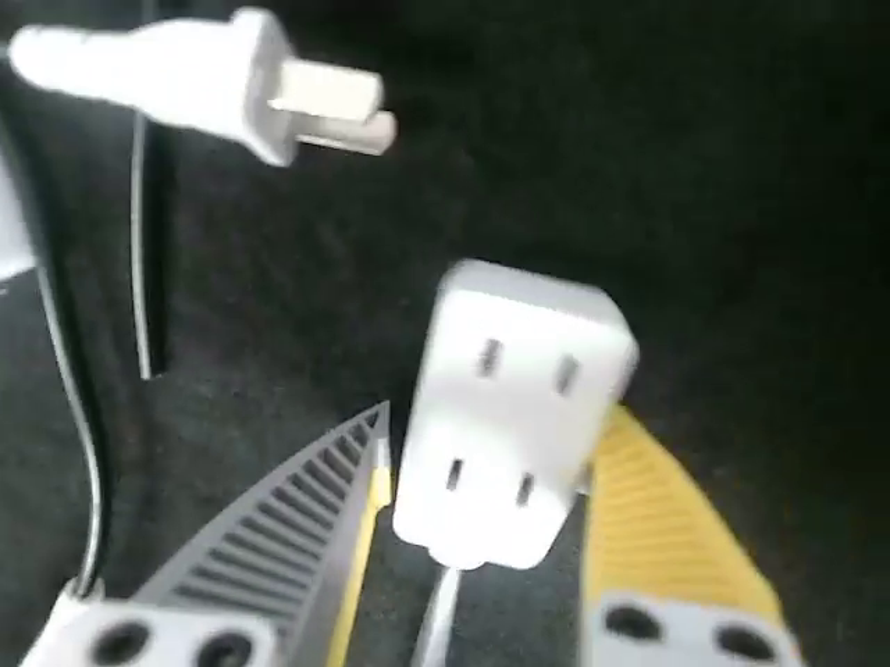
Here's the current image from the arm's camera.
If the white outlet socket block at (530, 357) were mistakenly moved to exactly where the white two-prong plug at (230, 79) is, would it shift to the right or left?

left

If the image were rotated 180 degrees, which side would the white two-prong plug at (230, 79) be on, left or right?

right

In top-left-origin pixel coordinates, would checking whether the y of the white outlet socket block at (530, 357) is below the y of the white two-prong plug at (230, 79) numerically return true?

no

